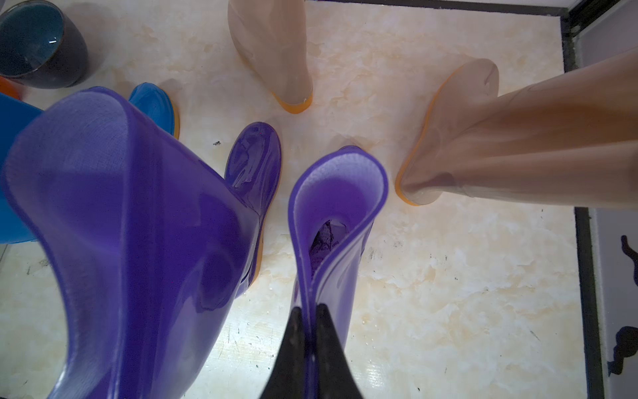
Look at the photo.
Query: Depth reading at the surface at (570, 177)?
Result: around 4.9 inches
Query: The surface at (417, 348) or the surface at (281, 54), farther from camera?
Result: the surface at (417, 348)
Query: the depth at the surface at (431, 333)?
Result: around 12.6 inches
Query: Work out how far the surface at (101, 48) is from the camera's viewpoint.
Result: around 17.3 inches
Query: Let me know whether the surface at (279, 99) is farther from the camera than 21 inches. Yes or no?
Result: no
